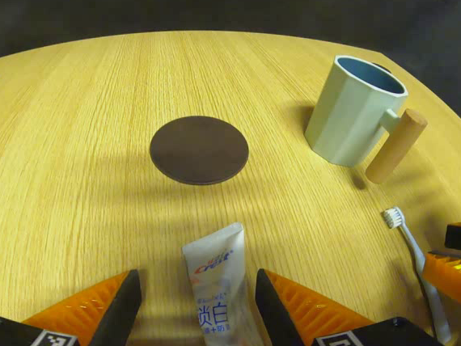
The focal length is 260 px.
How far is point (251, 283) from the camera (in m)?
0.15
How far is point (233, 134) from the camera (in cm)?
23.4
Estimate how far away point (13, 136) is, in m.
0.23
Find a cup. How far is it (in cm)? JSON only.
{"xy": [355, 111], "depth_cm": 17.4}
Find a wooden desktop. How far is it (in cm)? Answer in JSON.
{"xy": [21, 179], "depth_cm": 18.9}
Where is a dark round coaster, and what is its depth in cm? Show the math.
Position in the image: (199, 149)
Edge pixels: (149, 150), (248, 150)
Span in pixels = 248 - 149 = 99 px
Physical span ≈ 8.6 cm
Depth = focal length × physical span / span in pixels = 260 × 8.6 / 99 = 22.6 cm
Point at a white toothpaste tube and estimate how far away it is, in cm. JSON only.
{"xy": [225, 325], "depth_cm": 11.4}
